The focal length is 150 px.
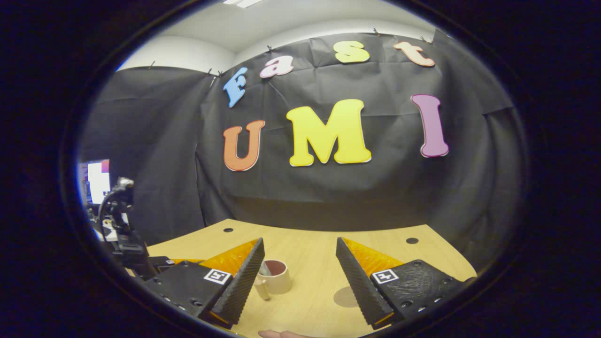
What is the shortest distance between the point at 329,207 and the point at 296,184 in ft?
0.613

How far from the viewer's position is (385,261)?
8.2cm

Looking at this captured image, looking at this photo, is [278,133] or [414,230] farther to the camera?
[278,133]

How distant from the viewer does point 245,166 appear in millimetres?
783

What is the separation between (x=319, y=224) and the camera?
0.637 metres

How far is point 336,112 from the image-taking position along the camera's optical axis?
598mm

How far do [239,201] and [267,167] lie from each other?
0.937 ft

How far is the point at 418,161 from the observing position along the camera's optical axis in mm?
455

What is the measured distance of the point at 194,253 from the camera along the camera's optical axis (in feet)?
1.300

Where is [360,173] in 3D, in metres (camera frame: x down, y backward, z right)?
(0.001, -0.558, 0.227)

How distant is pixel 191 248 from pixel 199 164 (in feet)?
2.537

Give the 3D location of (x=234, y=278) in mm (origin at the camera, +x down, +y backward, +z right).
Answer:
(75, -65, -42)

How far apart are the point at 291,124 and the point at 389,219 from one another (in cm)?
65.9

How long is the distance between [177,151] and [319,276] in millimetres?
1270

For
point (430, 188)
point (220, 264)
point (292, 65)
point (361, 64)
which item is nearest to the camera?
point (220, 264)

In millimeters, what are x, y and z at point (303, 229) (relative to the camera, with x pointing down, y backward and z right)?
(299, -662, 4)

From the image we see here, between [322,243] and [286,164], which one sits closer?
[322,243]

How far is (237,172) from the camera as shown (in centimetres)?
81.2

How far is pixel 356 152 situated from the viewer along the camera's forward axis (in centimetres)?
56.5

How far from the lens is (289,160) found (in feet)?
2.259

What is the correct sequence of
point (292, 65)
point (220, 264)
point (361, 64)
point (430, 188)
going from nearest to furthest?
point (220, 264) < point (430, 188) < point (361, 64) < point (292, 65)

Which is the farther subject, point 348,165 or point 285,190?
point 285,190

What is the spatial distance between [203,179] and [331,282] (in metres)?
1.073
